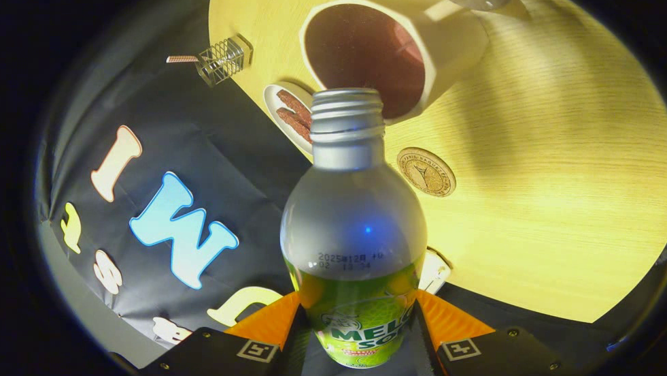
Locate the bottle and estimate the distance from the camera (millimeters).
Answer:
(355,234), 74 millimeters

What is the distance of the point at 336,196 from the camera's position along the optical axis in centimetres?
7.9

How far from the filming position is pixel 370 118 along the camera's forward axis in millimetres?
78

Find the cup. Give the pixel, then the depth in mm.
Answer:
[396, 58], 148 mm

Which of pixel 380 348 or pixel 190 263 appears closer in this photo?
pixel 380 348

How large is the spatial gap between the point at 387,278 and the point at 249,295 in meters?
0.76

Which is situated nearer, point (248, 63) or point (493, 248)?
point (493, 248)

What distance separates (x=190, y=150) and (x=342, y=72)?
662 millimetres

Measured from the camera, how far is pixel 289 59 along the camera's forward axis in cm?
31.5

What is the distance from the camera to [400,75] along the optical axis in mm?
144

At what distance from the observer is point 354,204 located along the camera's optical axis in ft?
0.25

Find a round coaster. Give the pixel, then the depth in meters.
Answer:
(425, 171), 0.319 meters

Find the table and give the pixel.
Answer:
[565, 174]

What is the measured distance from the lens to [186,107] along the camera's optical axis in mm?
597

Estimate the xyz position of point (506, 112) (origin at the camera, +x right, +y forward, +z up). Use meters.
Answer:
(0.159, 0.153, 0.088)

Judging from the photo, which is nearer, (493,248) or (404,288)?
(404,288)

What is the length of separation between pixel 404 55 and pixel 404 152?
7.59 inches

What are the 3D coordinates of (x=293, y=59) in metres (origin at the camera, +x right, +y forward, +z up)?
(-0.074, 0.309, 0.244)

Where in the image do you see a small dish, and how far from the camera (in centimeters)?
(290,116), 46.4 centimeters

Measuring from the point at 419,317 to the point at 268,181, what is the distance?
64.6 cm

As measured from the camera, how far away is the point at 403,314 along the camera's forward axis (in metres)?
0.10

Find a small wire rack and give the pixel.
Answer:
(221, 60)

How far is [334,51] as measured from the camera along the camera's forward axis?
13.9 cm
